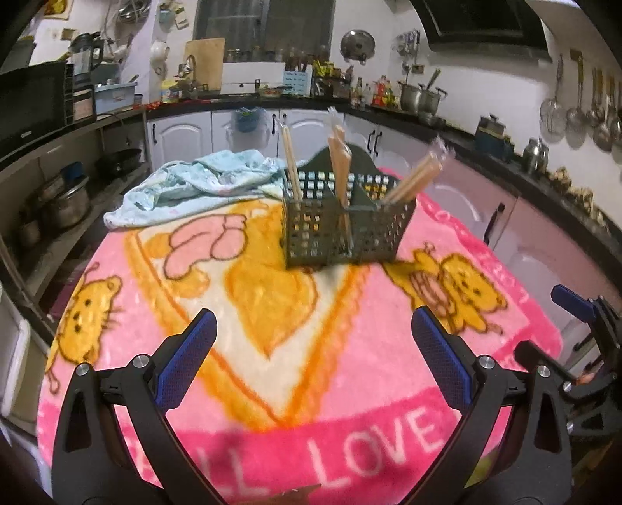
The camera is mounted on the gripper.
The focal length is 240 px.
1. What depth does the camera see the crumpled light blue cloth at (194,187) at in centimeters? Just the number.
46.3
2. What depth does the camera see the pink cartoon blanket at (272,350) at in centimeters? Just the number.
23.0
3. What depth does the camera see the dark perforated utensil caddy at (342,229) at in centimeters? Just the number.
31.4
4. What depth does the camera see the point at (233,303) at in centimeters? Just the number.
27.3
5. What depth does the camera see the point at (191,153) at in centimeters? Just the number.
126.6
